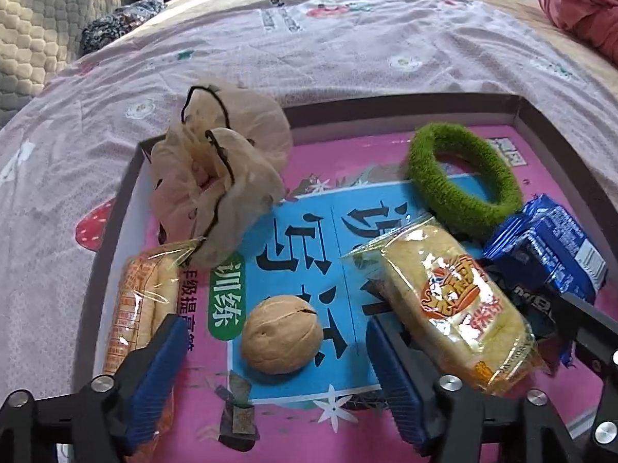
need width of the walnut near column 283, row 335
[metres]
0.033 m.

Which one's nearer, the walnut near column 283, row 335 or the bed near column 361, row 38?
The walnut.

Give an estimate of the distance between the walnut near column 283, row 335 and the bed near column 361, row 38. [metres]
0.344 m.

